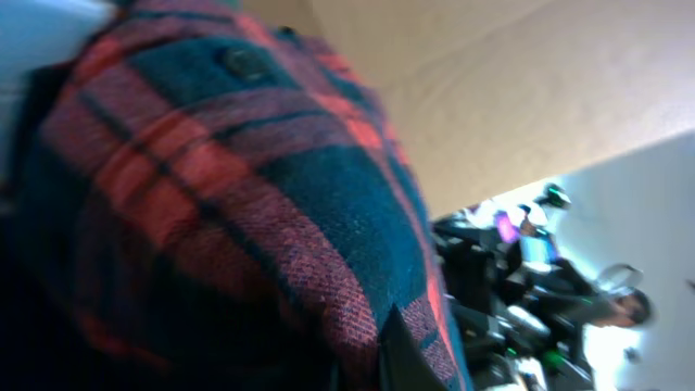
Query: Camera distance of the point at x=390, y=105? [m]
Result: Approximately 0.948m.
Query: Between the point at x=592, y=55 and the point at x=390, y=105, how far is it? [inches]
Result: Looks like 19.0in.
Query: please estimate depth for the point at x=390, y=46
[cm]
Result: Roughly 88.7cm from the viewpoint.
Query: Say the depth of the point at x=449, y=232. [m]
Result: Approximately 0.453m.
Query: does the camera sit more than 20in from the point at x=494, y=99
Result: Yes.
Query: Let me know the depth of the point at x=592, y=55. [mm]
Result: 813mm from the camera.
